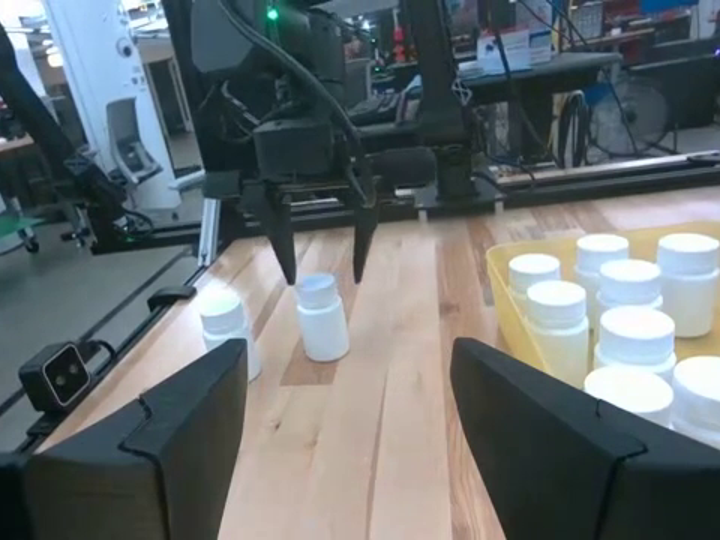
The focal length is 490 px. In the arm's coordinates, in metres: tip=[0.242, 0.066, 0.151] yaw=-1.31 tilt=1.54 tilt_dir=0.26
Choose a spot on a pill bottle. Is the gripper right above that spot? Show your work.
Pill bottle: at (558, 323)
Where the gripper would land: below the image
Error right in the image ≈ 0.137 m
Error up in the image ≈ 0.181 m
Image right, in the arm's axes = (cos(yaw), sin(yaw)) = (cos(-1.31), sin(-1.31)) = (0.258, -0.966)
Image up, in the arm's axes = (-sin(yaw), cos(yaw)) = (0.966, 0.258)
Move = error right × image right + error up × image up = 0.137 × (0.258, -0.966) + 0.181 × (0.966, 0.258) = (0.210, -0.086) m
Target = tip + move = (0.242, 0.066) + (0.210, -0.086) = (0.452, -0.020) m
Length of the move = √(0.210² + (-0.086)²) = 0.227 m
Lined up (within 0.02 m)? 0.227 ≥ 0.02, so no
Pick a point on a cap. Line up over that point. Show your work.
Cap: at (687, 252)
Where the gripper would land: below the image
Error right in the image ≈ 0.246 m
Error up in the image ≈ 0.225 m
Image right, in the arm's axes = (cos(yaw), sin(yaw)) = (cos(-1.31), sin(-1.31)) = (0.258, -0.966)
Image up, in the arm's axes = (-sin(yaw), cos(yaw)) = (0.966, 0.258)
Move = error right × image right + error up × image up = 0.246 × (0.258, -0.966) + 0.225 × (0.966, 0.258) = (0.281, -0.180) m
Target = tip + move = (0.242, 0.066) + (0.281, -0.180) = (0.523, -0.114) m
Length of the move = √(0.281² + (-0.180)²) = 0.334 m
Already lined up (within 0.02 m)? 0.334 ≥ 0.02, so no
